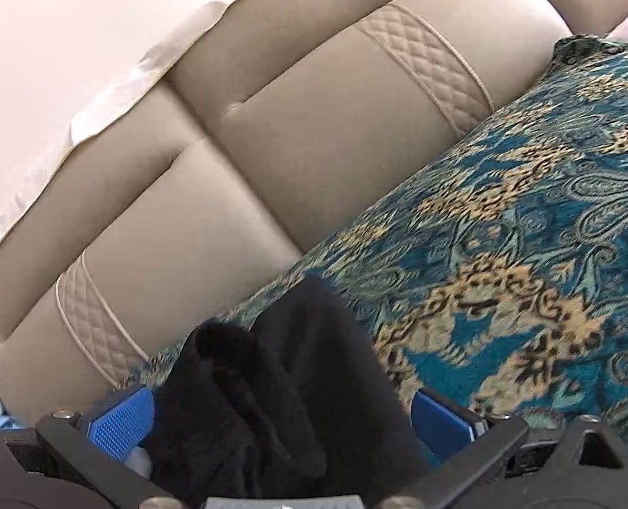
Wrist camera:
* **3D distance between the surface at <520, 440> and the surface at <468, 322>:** 148 mm
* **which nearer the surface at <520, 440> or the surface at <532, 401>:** the surface at <520, 440>
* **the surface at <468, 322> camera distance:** 217 mm
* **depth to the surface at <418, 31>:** 573 mm
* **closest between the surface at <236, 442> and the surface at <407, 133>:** the surface at <236, 442>
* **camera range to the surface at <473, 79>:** 567 mm
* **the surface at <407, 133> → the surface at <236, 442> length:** 495 mm
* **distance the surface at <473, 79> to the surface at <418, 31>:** 113 mm
